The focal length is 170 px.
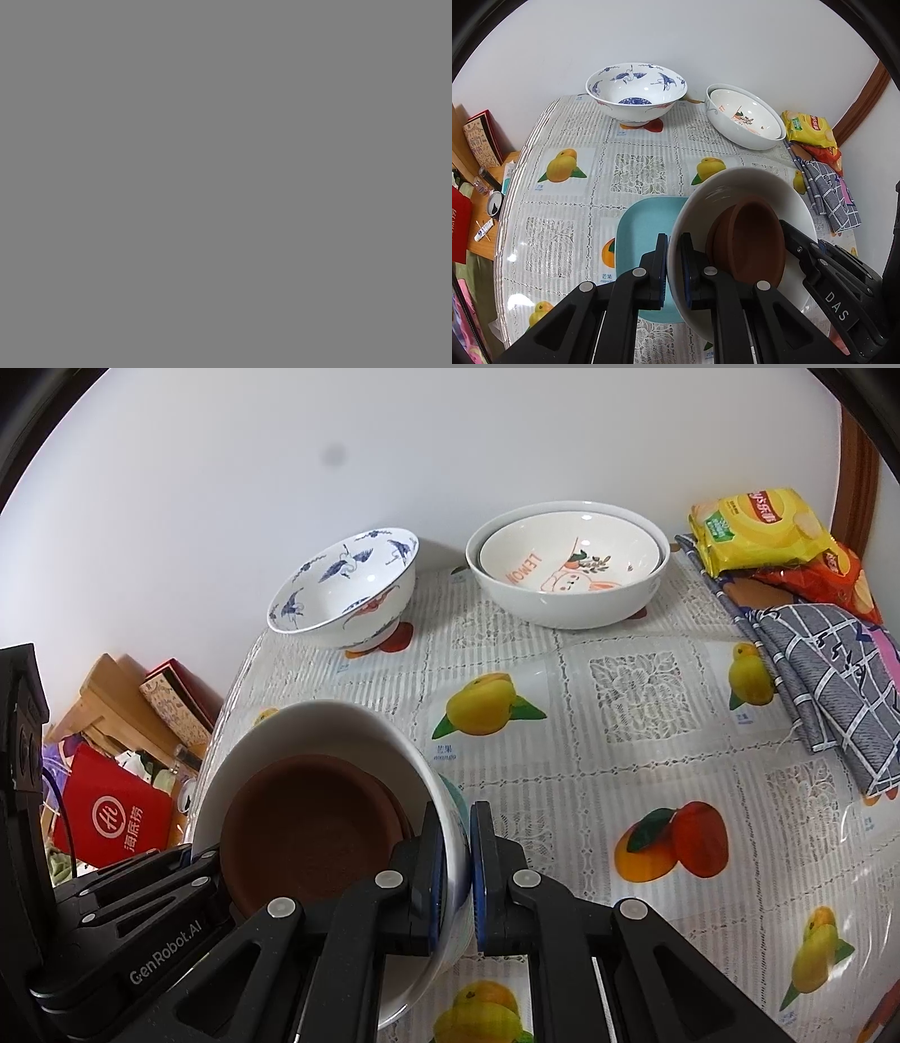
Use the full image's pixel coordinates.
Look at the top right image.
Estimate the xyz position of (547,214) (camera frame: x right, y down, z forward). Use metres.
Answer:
(-0.176, 0.027, 0.194)

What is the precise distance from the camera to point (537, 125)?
258mm

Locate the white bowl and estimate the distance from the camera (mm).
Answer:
(732, 184), 118 mm

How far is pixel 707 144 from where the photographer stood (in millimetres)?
314

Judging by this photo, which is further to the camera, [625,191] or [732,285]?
[625,191]

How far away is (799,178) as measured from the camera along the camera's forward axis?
13.05 inches

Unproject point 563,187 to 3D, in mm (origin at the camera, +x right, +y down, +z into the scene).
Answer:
(-162, -10, 216)

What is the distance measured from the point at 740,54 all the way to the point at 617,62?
278 millimetres

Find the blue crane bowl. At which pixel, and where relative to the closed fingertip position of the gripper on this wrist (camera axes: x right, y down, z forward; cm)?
(636, 89), offset (-8.0, -26.1, 18.4)

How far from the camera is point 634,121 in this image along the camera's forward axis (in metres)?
0.256

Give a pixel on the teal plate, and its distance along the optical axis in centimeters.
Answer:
(645, 221), 20.5 centimeters

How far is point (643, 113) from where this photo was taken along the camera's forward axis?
0.235 metres

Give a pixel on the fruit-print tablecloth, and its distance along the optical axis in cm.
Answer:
[563,218], 19.8 cm

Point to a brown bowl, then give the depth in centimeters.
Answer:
[754,244], 12.0 centimeters

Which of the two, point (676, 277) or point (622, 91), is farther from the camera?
point (622, 91)

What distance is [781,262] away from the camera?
0.102 m

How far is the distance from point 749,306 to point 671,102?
0.263 m

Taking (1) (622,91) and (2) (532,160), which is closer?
(2) (532,160)

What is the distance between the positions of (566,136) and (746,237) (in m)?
0.319

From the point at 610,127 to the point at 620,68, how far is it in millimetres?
139

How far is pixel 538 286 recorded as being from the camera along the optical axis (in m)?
0.148

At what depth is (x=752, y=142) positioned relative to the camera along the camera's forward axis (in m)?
0.288
